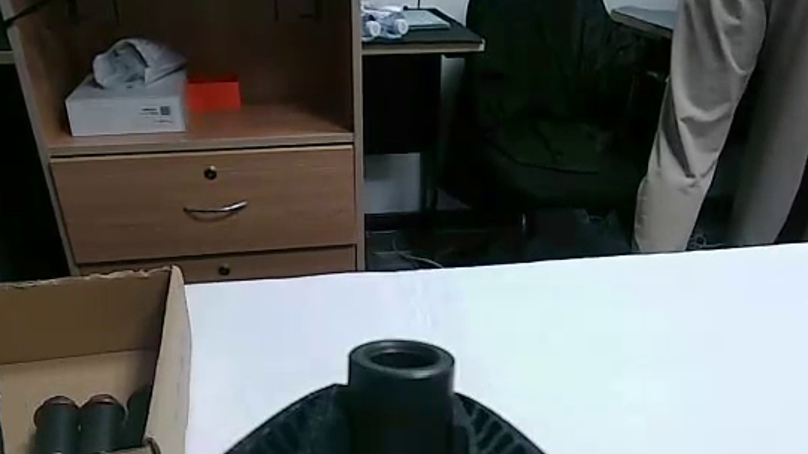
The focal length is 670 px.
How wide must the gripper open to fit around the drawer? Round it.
It measures about 15 centimeters.
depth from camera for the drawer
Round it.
It's roughly 97 centimeters from the lens.
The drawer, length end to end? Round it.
Somewhere around 40 centimeters.
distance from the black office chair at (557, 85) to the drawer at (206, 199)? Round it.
The distance is about 79 centimeters.
